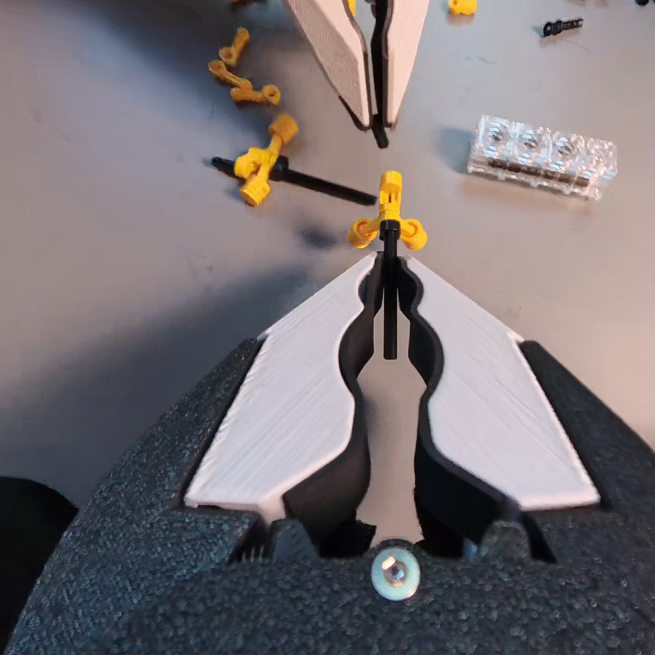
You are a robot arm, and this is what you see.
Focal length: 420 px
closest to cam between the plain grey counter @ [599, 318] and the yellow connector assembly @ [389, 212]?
The yellow connector assembly

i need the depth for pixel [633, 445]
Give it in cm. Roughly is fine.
7 cm

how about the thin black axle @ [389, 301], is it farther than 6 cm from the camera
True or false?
True

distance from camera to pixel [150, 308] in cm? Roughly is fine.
18 cm

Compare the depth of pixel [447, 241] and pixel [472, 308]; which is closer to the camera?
Pixel [472, 308]

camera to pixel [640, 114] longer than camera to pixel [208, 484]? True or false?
True

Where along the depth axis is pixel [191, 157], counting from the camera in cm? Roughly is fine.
20 cm

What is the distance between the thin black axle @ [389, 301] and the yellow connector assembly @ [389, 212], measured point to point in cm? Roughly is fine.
3 cm

